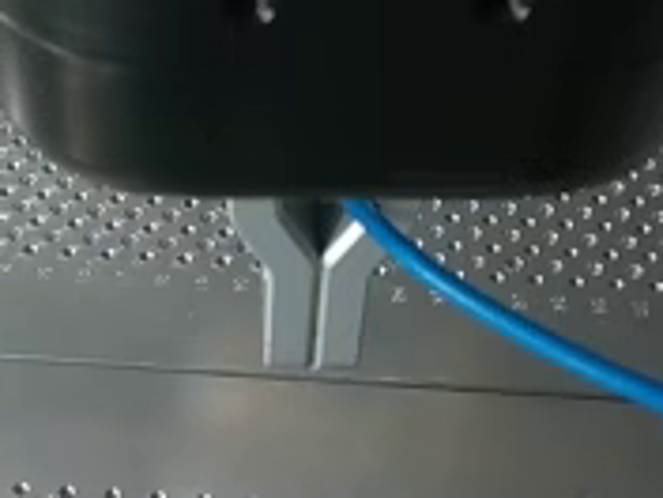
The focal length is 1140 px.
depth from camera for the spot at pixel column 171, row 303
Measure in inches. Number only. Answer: 22.2
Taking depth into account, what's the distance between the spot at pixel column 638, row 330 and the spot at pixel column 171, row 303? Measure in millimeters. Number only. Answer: 230
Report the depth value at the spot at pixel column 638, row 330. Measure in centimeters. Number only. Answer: 57.8
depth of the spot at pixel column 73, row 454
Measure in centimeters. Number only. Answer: 49.9
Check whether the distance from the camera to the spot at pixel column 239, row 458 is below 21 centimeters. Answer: no
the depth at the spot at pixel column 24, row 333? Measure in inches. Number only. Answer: 21.3
